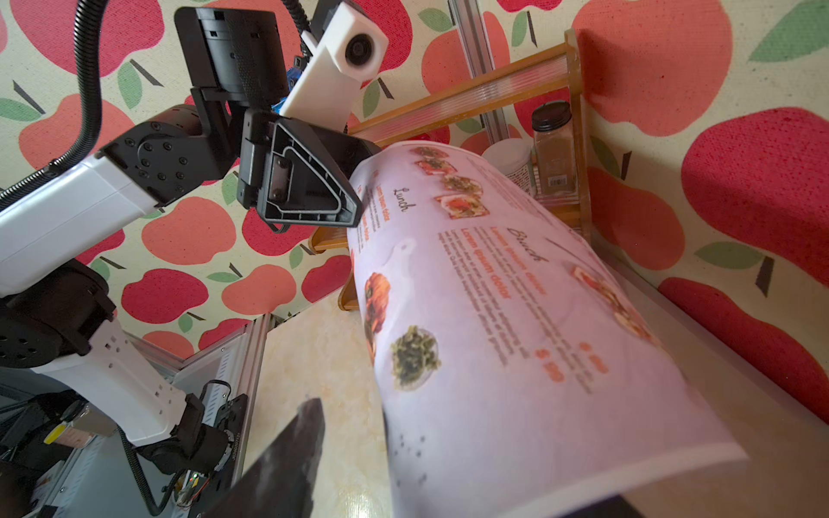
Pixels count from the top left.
To be aimed dead at the spice jar near column 551, row 115, I should move in my camera view up.
I need to move sideways to line up with the spice jar near column 551, row 115, and the move is 15.6 centimeters to the right.
The horizontal and vertical correction to target the white-lidded jar near column 507, row 153 is 11.8 centimeters to the right and 2.3 centimeters up.
The forward offset of the white-lidded jar near column 507, row 153 from the gripper's fingertips along the approach axis is 33.8 centimeters.
Counting only the direction the gripper points, the spice jar near column 551, row 115 is ahead of the jaw tips by 31.2 centimeters.
